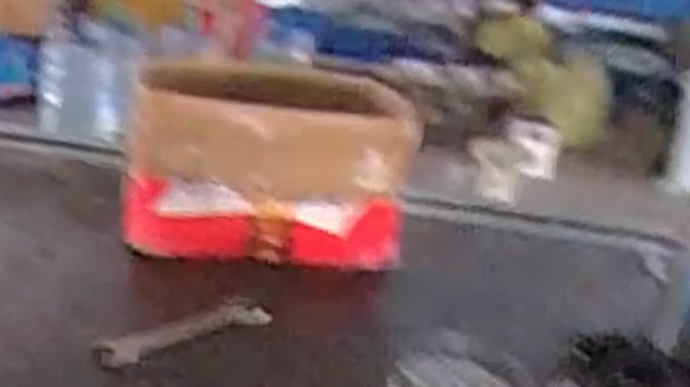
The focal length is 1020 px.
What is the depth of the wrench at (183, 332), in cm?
113.6
